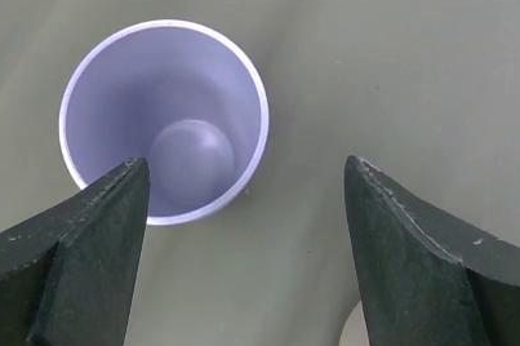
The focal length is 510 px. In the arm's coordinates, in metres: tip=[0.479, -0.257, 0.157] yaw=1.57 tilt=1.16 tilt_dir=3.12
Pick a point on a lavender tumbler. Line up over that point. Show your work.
Lavender tumbler: at (167, 92)
Where the gripper would land: (241, 186)
Gap right in the picture ≈ -0.036 m
Gap up in the picture ≈ 0.054 m
Picture right, in the arm's axes = (cos(yaw), sin(yaw)) = (cos(1.57), sin(1.57)) = (0.001, 1.000)
Picture up, in the arm's axes = (-sin(yaw), cos(yaw)) = (-1.000, 0.001)
Move = gap right × picture right + gap up × picture up = -0.036 × (0.001, 1.000) + 0.054 × (-1.000, 0.001) = (-0.054, -0.036) m
Target = tip + move = (0.479, -0.257) + (-0.054, -0.036) = (0.425, -0.293) m
Length of the move = √((-0.054)² + (-0.036)²) = 0.065 m
Lined up before moving (within 0.02 m)? 0.065 ≥ 0.02, so no
